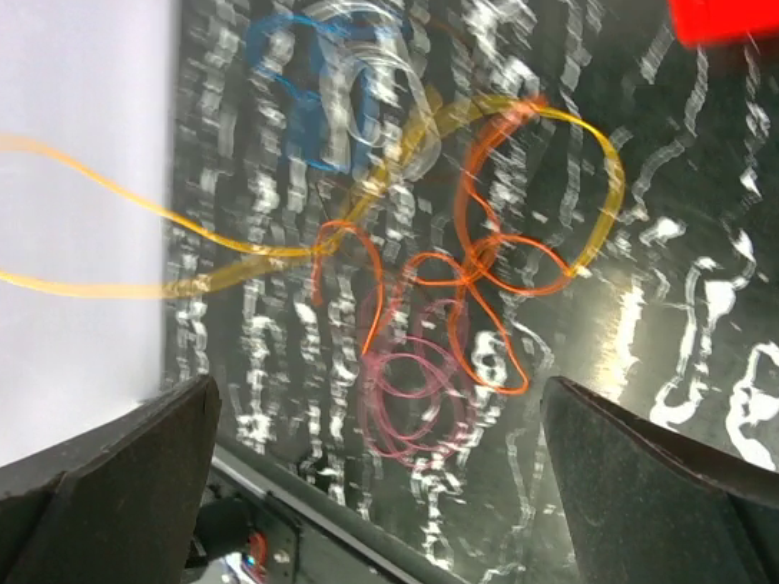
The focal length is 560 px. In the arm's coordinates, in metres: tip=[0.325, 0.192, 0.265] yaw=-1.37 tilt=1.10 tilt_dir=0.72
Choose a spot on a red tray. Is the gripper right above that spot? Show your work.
Red tray: pixel (721, 0)
Going straight down, the gripper lands at: (677, 347)
Offset right in the image ~ 0.037 m
Offset up in the image ~ 0.168 m
Image right, in the arm's axes = (cos(yaw), sin(yaw)) = (cos(-1.37), sin(-1.37)) = (0.199, -0.980)
Image up, in the arm's axes = (-sin(yaw), cos(yaw)) = (0.980, 0.199)
Move = offset right * image right + offset up * image up = 0.037 * (0.199, -0.980) + 0.168 * (0.980, 0.199) = (0.172, -0.003) m
New position = tip + move = (0.325, 0.192) + (0.172, -0.003) = (0.497, 0.189) m
Length of the move = sqrt(0.172**2 + (-0.003)**2) = 0.172 m
Lined up (within 0.02 m)? 0.172 >= 0.02, so no
